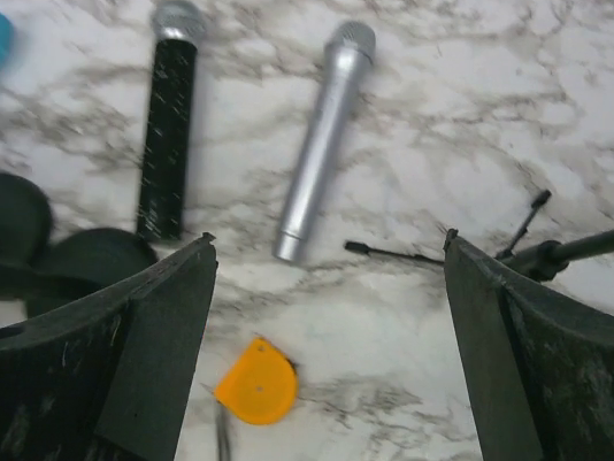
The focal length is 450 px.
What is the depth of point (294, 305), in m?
0.392
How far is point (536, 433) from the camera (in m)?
0.078
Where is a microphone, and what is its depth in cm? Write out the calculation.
Pixel: (351, 47)
Edge pixels: (294, 261), (357, 22)
Span in the image = √((357 − 294)² + (261 − 22)²) = 247 px
Physical span ≈ 22.9 cm
Depth = focal length × physical span ÷ span in the image = 450 × 22.9 ÷ 247 = 41.7 cm
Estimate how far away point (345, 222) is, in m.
0.415
